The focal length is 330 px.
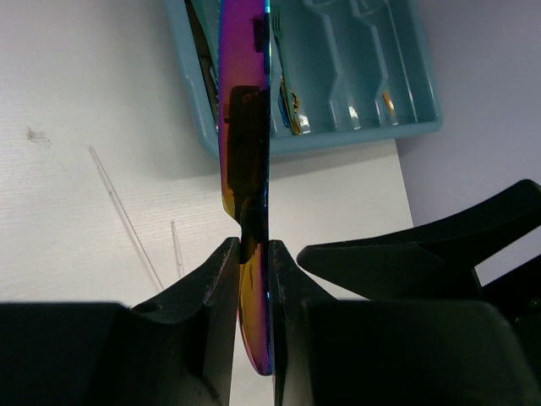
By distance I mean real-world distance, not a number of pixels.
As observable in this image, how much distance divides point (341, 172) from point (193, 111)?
12.61 inches

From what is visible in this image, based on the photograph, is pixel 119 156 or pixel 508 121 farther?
pixel 508 121

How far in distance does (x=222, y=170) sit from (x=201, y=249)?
28.6 centimetres

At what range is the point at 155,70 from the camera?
0.393 m

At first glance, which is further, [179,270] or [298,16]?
[298,16]

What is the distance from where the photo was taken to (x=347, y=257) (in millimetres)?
173

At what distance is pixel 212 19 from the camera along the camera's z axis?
439mm

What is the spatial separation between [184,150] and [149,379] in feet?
1.241

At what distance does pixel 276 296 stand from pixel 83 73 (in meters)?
0.367

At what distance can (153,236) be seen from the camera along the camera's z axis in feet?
1.209

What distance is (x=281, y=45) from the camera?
1.651ft

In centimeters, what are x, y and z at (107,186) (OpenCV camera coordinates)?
(-16.8, -2.3, 34.6)

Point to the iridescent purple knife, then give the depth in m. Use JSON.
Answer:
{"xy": [245, 76], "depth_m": 0.112}

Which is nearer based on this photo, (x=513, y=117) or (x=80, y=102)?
(x=80, y=102)

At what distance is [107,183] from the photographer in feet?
1.138

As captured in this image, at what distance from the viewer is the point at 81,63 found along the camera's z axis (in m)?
0.345

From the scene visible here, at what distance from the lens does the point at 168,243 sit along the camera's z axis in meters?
0.378

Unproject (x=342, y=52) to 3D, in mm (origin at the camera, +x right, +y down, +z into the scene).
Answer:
(134, -274, 578)
